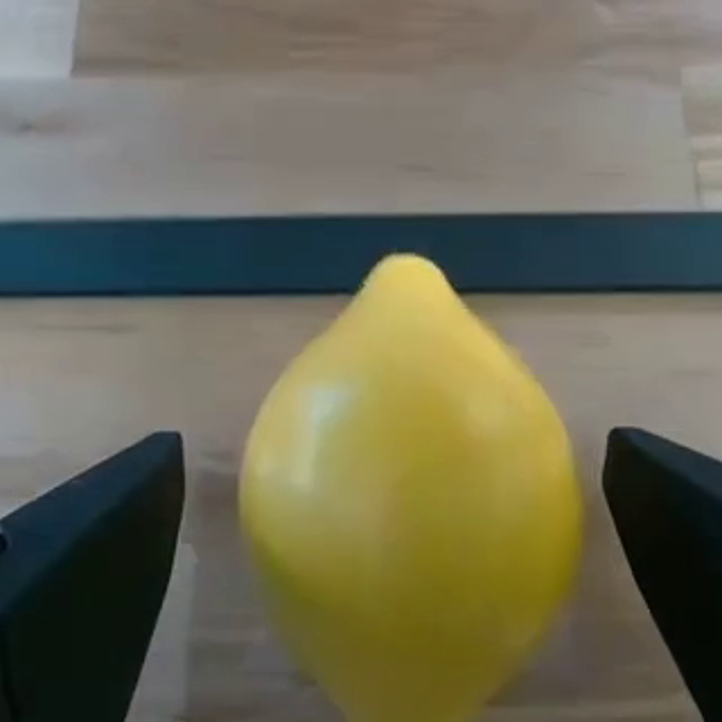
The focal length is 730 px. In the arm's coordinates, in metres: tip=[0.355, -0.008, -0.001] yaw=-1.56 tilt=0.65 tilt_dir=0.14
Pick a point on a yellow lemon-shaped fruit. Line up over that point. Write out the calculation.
Yellow lemon-shaped fruit: at (409, 486)
Where the gripper would land: (414, 454)
Offset right in the picture: about -0.001 m
Offset up in the picture: about -0.007 m
Picture right, in the arm's axes = (cos(yaw), sin(yaw)) = (cos(-1.56), sin(-1.56)) = (0.011, -1.000)
Picture up, in the arm's axes = (-sin(yaw), cos(yaw)) = (1.000, 0.011)
Move = offset right * picture right + offset up * picture up = -0.001 * (0.011, -1.000) + (-0.007) * (1.000, 0.011) = (-0.007, 0.001) m
New position = tip + move = (0.355, -0.008) + (-0.007, 0.001) = (0.348, -0.007) m
Distance to move = sqrt((-0.007)^2 + 0.001^2) = 0.007 m
Lined up already (within 0.02 m)? 0.007 < 0.02, so yes
